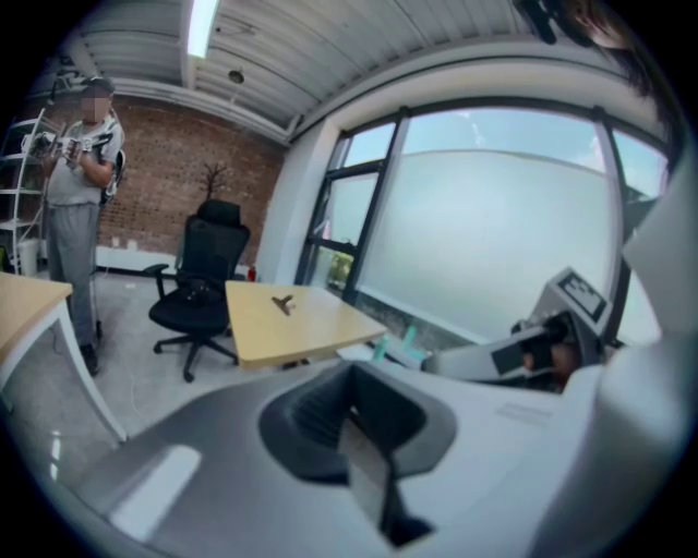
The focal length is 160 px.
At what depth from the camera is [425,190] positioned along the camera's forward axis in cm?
112.5

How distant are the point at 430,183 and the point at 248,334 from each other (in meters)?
1.464

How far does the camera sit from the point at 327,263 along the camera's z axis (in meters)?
2.067

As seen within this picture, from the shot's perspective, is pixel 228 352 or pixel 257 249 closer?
pixel 228 352

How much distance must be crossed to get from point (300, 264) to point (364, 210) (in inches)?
41.23

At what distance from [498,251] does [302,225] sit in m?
1.930

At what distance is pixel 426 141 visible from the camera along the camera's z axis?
110.9cm

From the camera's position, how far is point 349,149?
1.849 meters

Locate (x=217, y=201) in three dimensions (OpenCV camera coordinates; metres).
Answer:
(-1.037, -0.618, 1.004)

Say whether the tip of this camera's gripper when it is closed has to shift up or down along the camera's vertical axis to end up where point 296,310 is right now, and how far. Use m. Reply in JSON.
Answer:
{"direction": "down", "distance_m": 0.079}

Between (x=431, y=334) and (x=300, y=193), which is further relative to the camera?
(x=300, y=193)

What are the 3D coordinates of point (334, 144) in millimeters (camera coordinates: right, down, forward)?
(-216, -1796, 1805)

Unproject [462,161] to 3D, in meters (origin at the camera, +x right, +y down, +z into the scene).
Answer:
(0.829, -0.877, 0.920)

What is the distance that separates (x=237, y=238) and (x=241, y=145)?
6.851ft

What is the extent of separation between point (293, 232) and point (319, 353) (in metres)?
1.701

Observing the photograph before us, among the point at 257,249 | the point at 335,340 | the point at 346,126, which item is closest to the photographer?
the point at 335,340

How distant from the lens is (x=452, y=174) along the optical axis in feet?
3.222

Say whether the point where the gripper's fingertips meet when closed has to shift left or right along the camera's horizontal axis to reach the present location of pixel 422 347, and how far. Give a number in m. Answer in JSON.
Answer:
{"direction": "right", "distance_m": 0.506}

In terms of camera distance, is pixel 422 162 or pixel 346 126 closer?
pixel 422 162

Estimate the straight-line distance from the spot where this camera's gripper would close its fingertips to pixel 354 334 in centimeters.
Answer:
54.9

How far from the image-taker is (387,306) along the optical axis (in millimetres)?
1300

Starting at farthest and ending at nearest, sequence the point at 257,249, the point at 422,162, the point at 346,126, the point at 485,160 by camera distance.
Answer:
1. the point at 257,249
2. the point at 346,126
3. the point at 422,162
4. the point at 485,160

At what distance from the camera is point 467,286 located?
911mm

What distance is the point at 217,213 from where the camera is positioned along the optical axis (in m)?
1.000

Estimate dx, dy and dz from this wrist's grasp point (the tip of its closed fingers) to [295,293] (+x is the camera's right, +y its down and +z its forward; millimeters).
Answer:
(-320, 23, 784)

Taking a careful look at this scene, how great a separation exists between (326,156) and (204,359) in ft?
8.182

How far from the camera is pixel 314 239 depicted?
75.63 inches
